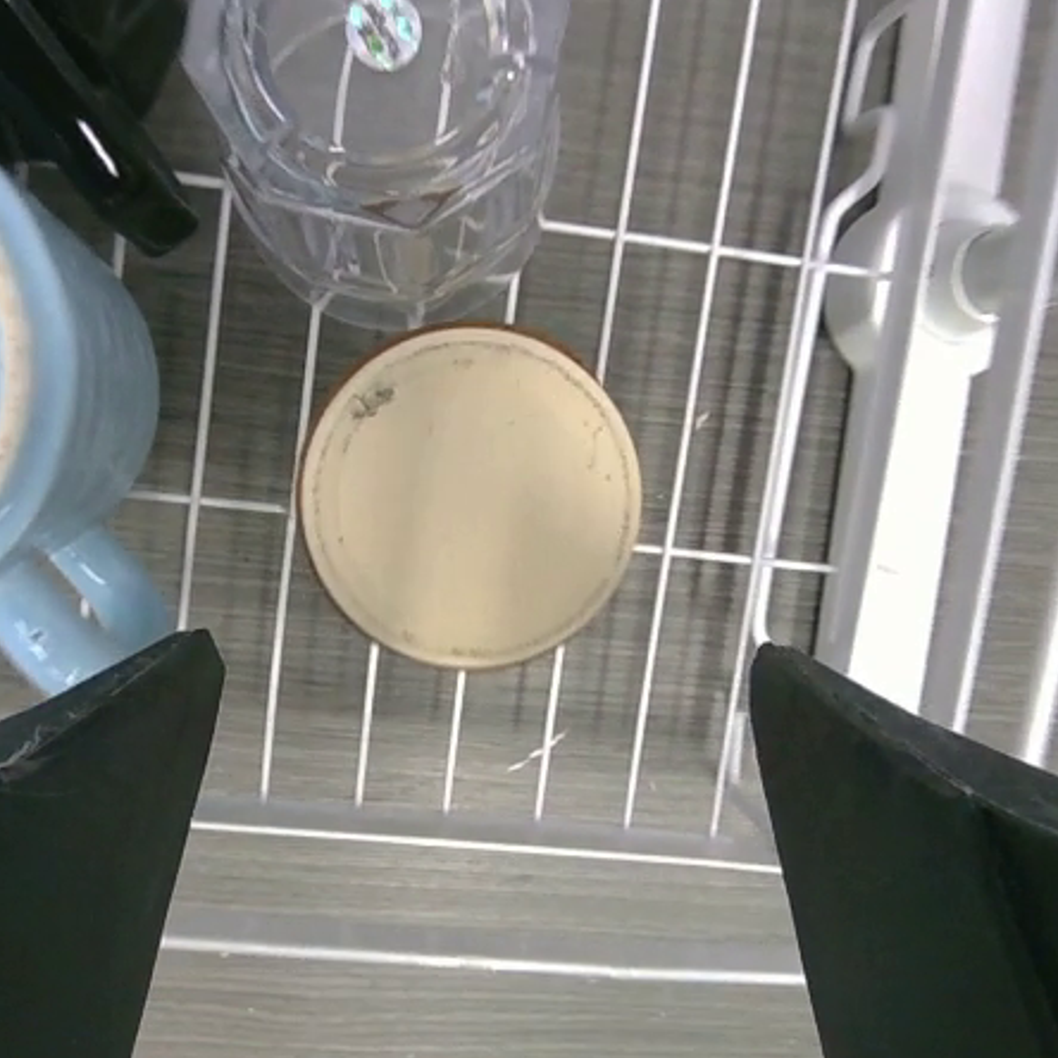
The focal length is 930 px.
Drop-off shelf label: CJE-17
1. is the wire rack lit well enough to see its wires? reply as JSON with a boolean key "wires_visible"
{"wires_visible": true}
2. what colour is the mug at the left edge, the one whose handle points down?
light blue
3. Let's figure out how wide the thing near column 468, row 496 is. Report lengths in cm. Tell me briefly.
6.4 centimeters wide.
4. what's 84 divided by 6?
it's 14
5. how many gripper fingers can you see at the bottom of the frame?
There are two gripper fingers in view.
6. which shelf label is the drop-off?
The drop-off shelf label is CJE-17.
